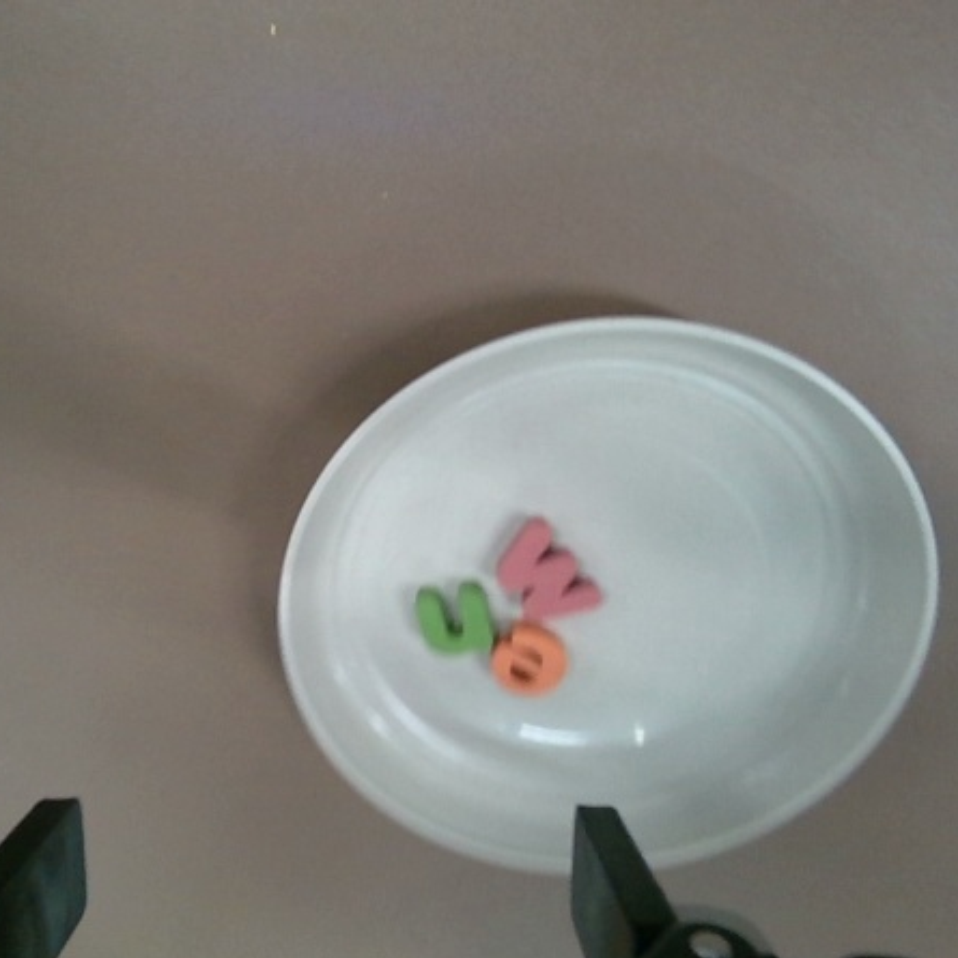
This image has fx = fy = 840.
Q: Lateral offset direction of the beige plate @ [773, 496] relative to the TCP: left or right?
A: I'd say right.
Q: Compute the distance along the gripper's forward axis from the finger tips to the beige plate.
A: Around 3.8 in forward.
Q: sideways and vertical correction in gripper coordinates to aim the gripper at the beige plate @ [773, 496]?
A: It's 5.1 in right and 2.2 in up.
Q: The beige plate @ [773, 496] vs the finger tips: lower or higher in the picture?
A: The beige plate @ [773, 496] is higher in the picture.
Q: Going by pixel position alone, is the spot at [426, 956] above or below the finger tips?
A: In the frame, the spot at [426, 956] is below the finger tips.
